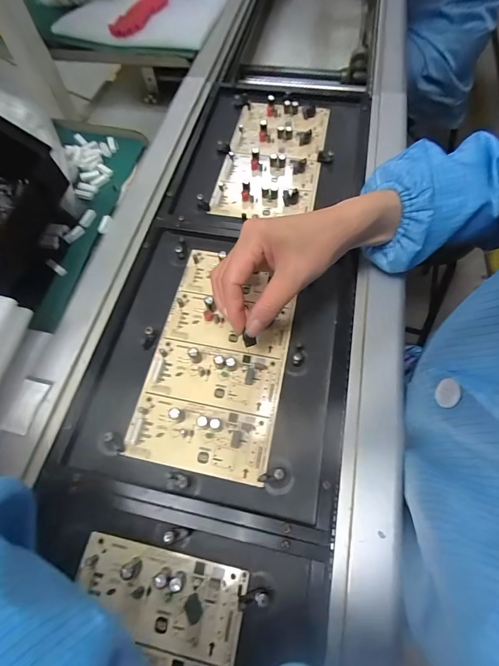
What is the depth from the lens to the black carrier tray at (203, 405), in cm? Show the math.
Edge pixels: (229, 236), (168, 499)
True span parallel to the image plane ≈ 26.3 cm
Span in pixels = √((229 − 168)² + (499 − 236)²) = 270 px
Focal length ≈ 330 px
Depth = focal length × true span / span in pixels = 330 × 26.3 / 270 = 32.1 cm
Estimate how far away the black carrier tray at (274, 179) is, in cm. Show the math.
Edge pixels: (176, 169), (366, 169)
True span parallel to the image plane ≈ 25.7 cm
Span in pixels = 366 − 176 = 190 px
Depth = focal length × true span / span in pixels = 330 × 25.7 / 190 = 44.6 cm
